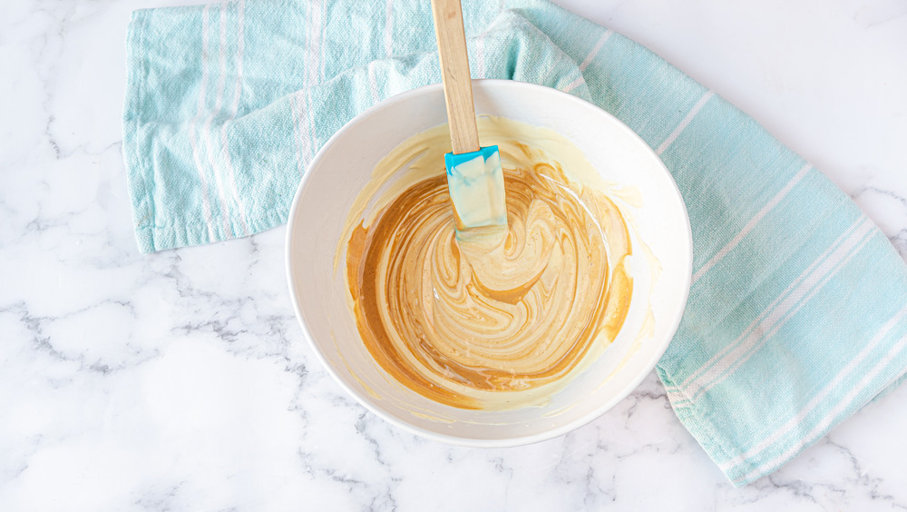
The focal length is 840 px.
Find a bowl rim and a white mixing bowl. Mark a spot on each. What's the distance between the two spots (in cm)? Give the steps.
Bowl rim: at (458, 438), depth: about 49.8 cm
White mixing bowl: at (613, 167), depth: about 56.0 cm
Gap across the image: about 19.8 cm
Depth gap = 56.0 - 49.8 = 6.2 cm
Total distance = sqrt(gap across the image^2 + depth gap^2) = sqrt(19.8^2 + 6.2^2) = 20.7 cm
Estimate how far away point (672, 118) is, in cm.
59.4
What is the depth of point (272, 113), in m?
0.606
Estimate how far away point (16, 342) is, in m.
0.611
